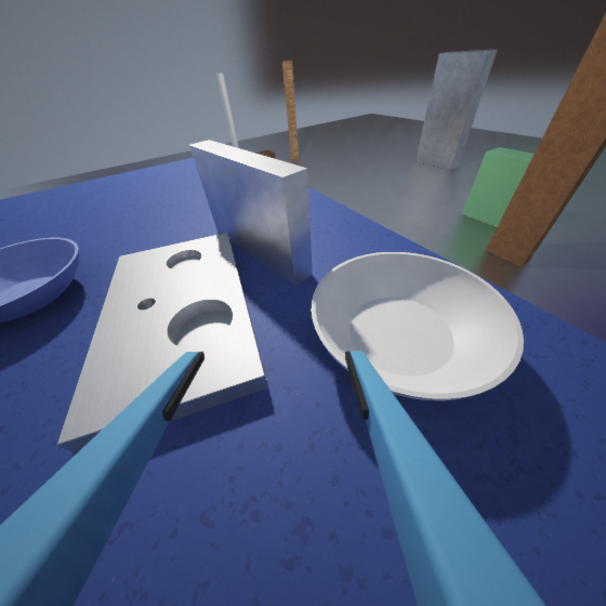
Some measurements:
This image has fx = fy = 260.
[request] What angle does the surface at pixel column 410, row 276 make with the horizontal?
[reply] ~44°
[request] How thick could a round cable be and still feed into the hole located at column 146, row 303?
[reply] ~0.6 inches
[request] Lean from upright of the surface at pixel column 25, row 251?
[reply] ~32°
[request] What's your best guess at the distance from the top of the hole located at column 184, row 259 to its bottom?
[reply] ~0.3 inches
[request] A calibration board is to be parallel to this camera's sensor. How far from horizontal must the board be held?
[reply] ~46°
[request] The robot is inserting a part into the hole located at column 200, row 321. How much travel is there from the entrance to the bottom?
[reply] ~0.6 inches
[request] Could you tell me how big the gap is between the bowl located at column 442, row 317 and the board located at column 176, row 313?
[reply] ~1.7 inches
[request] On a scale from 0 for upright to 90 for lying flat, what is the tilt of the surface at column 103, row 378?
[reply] ~90°
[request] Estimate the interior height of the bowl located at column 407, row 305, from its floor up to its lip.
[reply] ~1.1 inches
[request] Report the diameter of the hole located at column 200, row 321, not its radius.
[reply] ~2.1 inches
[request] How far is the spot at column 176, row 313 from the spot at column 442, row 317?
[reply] ~8.6 inches
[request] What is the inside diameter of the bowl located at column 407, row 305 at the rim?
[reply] ~5.0 inches
